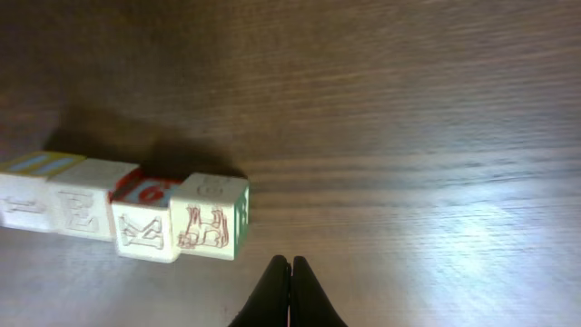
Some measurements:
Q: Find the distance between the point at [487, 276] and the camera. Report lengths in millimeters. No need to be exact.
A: roughly 157 mm
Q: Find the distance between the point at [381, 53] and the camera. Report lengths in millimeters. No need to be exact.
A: roughly 124 mm
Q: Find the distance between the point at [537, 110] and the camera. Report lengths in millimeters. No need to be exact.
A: roughly 125 mm
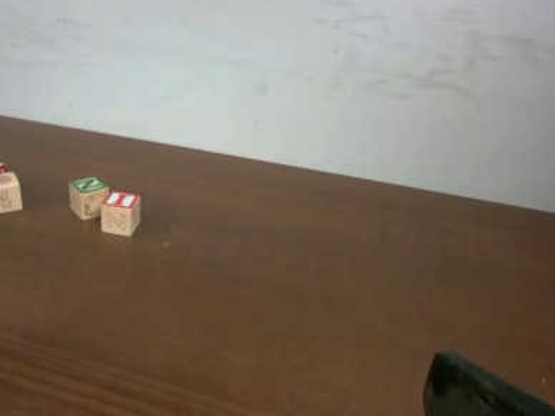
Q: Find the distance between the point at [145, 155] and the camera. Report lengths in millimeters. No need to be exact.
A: roughly 596 mm
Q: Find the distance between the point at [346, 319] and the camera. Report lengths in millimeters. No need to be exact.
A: roughly 386 mm
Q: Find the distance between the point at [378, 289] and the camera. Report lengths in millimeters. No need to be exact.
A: roughly 429 mm
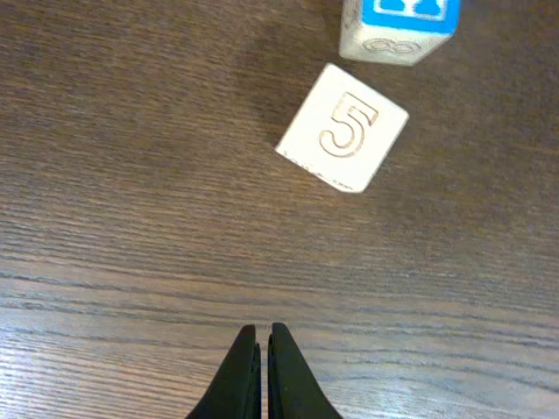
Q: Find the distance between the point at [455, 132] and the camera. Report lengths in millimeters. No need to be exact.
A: roughly 153 mm
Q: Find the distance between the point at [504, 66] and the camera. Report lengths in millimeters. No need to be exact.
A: roughly 153 mm
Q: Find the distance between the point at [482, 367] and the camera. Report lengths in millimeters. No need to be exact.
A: roughly 159 mm
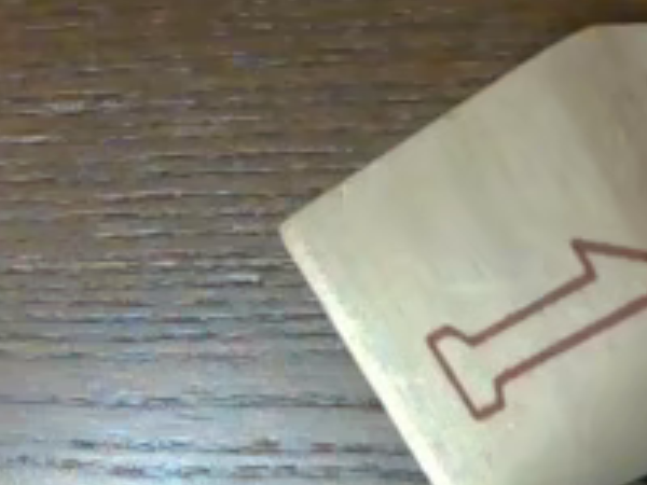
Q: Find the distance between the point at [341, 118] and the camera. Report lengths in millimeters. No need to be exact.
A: roughly 115 mm
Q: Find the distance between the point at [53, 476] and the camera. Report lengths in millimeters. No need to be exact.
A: roughly 146 mm
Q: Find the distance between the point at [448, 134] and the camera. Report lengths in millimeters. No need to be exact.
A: roughly 76 mm
